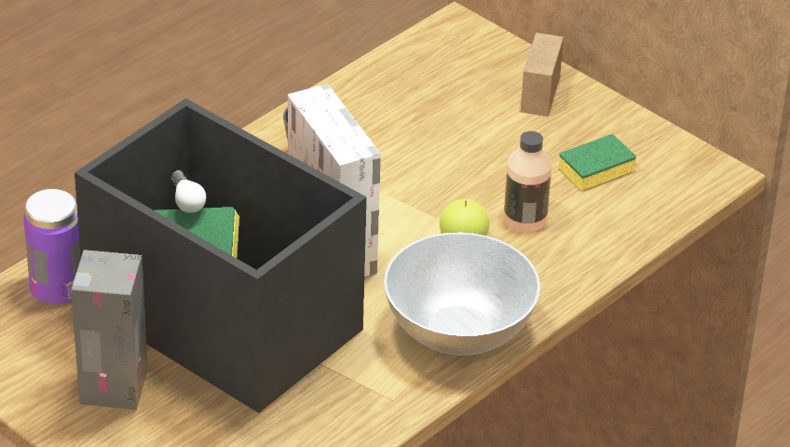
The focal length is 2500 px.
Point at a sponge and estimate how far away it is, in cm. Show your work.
Position in the image: (597, 161)
Edges: (565, 173), (629, 149)
Span in the image = √((629 - 565)² + (173 - 149)²) = 68 px
Real span ≈ 9.7 cm
Depth = focal length · real span / span in the image = 2500 · 9.7 / 68 = 356.6 cm
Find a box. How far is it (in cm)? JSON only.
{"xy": [110, 329], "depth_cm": 298.2}
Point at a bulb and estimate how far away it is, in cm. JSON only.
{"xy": [188, 194], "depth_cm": 310.8}
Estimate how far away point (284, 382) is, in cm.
308.3
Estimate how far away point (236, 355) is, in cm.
303.4
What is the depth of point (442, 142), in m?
3.487
